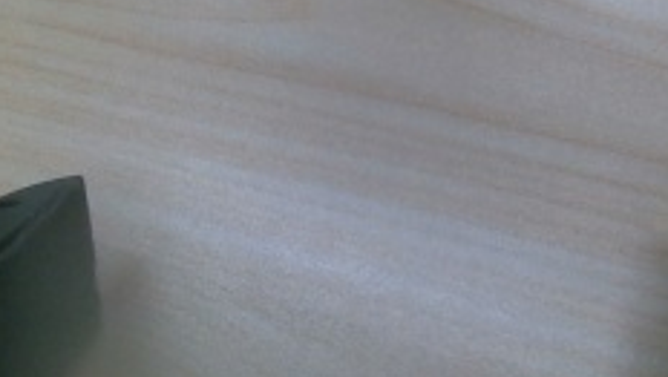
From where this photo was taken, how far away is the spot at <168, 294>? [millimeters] 118 millimeters.
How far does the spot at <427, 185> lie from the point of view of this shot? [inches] 4.9 inches.
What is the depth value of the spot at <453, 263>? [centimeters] 11.8 centimeters.
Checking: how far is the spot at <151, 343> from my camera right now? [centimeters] 11.5 centimeters.
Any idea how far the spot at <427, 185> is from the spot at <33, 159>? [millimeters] 81 millimeters.
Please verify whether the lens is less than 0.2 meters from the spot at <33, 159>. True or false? True.
